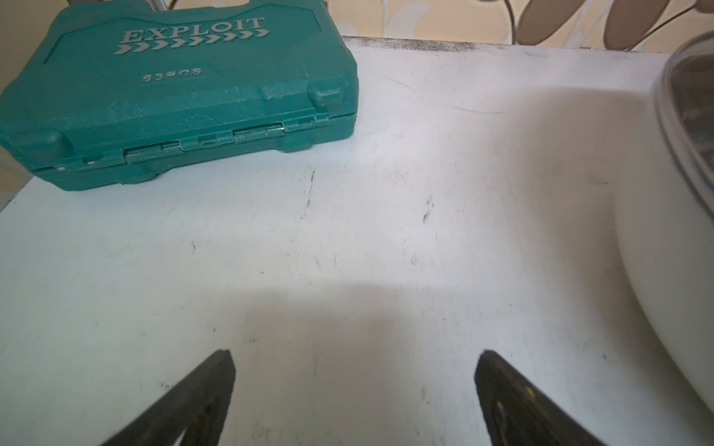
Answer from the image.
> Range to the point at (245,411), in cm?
13 cm
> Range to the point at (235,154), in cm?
21 cm
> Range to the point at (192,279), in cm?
16 cm
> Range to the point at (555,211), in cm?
20 cm
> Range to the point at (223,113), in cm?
18 cm
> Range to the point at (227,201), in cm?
19 cm
